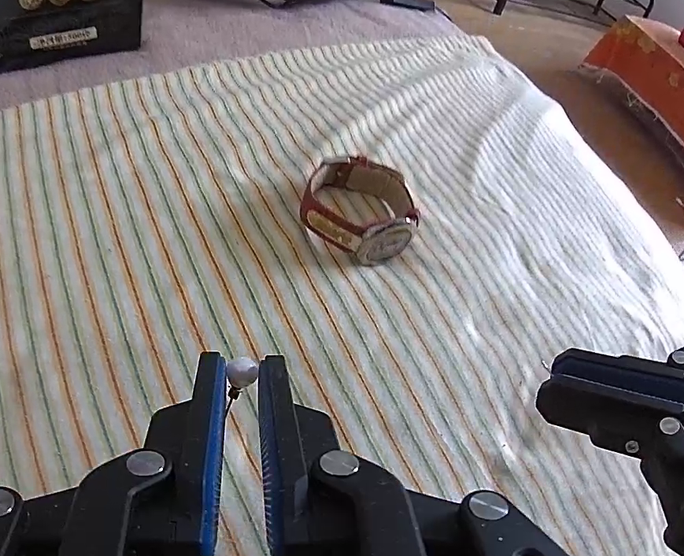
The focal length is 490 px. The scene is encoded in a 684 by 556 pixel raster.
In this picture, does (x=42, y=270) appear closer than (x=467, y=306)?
Yes

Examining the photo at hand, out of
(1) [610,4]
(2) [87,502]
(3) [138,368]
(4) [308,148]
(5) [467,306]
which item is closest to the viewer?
(2) [87,502]

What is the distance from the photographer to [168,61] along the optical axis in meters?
0.296

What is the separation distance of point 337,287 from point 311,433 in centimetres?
13.6

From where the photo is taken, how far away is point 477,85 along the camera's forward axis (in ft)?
1.276

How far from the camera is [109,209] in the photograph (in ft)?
0.685

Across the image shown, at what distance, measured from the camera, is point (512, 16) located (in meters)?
1.646

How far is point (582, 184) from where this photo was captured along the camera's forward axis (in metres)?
0.355

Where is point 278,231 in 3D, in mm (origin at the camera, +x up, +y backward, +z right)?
(22, -232, -31)

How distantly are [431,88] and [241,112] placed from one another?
0.527ft

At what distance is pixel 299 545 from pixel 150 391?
4.77 inches

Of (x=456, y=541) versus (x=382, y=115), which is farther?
(x=382, y=115)

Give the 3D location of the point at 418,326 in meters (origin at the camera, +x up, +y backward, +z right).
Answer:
(-0.023, -0.228, 0.037)

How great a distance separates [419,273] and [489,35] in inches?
57.90

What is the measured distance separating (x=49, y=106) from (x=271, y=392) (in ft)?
0.764

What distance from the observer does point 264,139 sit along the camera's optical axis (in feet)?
0.870

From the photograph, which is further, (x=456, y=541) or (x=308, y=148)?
(x=308, y=148)

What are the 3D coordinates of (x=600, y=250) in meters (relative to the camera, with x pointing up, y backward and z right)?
(0.017, -0.319, 0.191)

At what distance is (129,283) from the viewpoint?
7.53 inches

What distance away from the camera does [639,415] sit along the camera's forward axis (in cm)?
12.5

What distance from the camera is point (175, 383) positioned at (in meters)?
0.175

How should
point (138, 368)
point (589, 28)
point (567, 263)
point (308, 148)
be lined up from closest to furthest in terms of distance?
1. point (138, 368)
2. point (308, 148)
3. point (567, 263)
4. point (589, 28)

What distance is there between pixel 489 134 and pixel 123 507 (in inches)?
13.52
